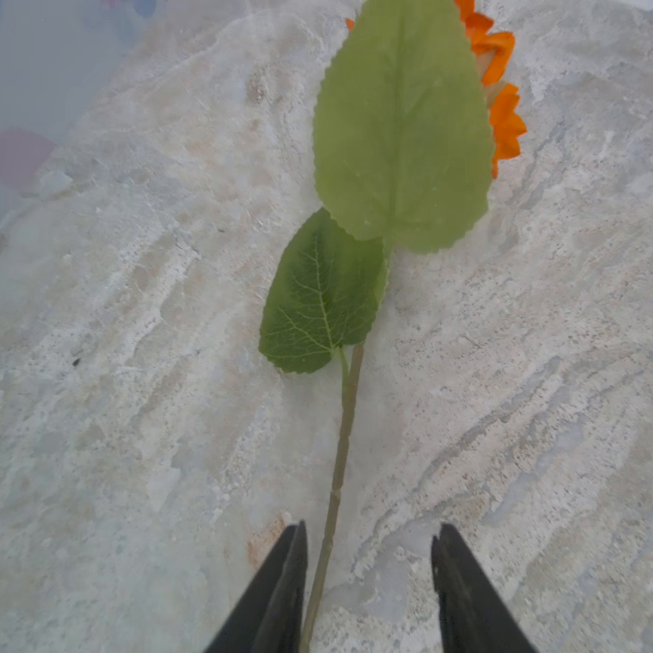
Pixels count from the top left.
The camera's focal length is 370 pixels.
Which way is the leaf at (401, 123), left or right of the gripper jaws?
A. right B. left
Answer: A. right
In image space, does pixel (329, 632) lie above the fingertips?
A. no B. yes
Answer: A. no
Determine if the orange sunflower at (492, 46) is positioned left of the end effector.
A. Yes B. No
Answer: B. No
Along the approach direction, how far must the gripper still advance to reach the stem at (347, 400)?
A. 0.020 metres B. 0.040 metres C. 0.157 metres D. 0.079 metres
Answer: D. 0.079 metres
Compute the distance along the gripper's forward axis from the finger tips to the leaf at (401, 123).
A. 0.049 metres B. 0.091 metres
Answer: B. 0.091 metres
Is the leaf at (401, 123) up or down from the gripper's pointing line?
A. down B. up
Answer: B. up
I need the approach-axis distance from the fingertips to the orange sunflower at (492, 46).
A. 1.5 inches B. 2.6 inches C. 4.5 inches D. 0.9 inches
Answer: C. 4.5 inches
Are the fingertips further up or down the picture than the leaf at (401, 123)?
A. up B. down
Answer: B. down
